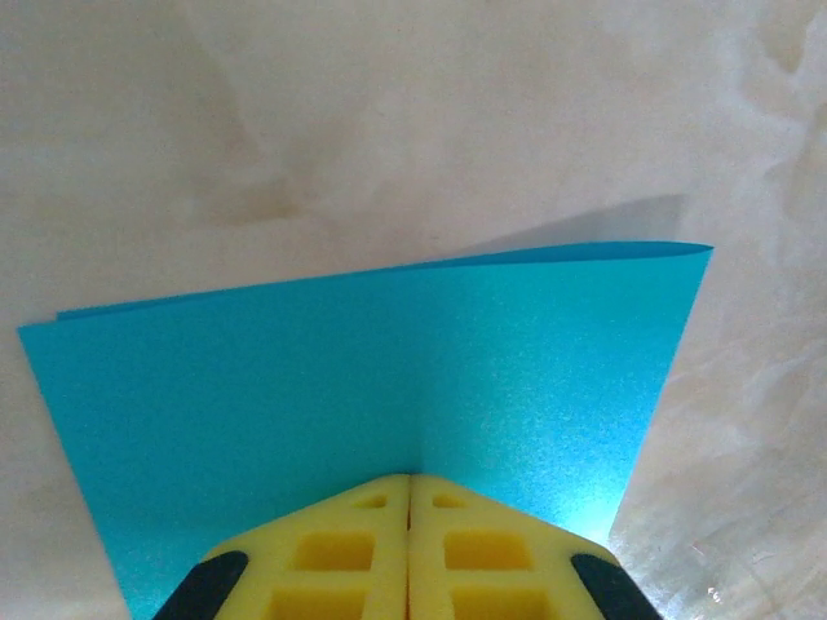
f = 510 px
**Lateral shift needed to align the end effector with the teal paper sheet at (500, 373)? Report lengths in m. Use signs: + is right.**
0.015

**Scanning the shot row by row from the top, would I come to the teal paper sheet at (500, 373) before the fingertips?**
yes

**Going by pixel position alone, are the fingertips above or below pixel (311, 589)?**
above

